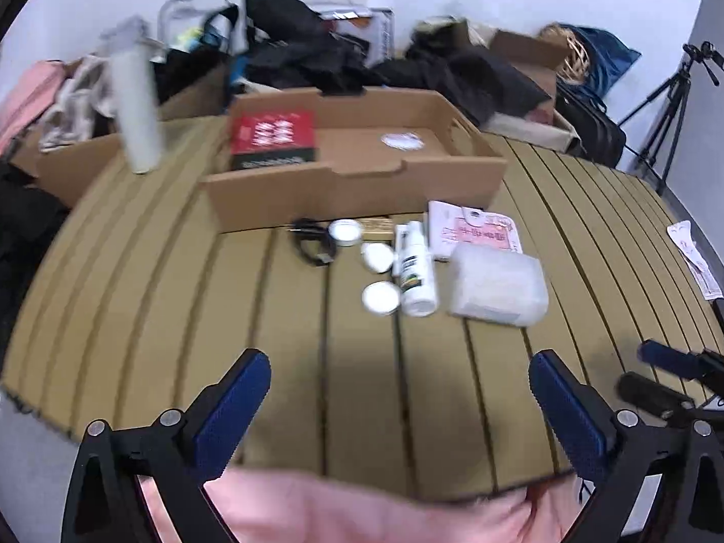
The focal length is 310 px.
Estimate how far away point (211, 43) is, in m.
0.514
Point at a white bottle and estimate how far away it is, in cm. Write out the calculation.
Position in the image: (420, 299)
Opposite edges: (400, 270), (433, 268)
Span in the image = sqrt((433 - 400)^2 + (270 - 268)^2) = 33 px
Actual span ≈ 2.7 cm
Distance from the camera = focal length * actual span / span in the image = 310 * 2.7 / 33 = 25.4 cm
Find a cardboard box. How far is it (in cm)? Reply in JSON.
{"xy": [360, 173], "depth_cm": 27.6}
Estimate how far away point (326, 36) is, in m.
0.619
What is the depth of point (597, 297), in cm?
30.4
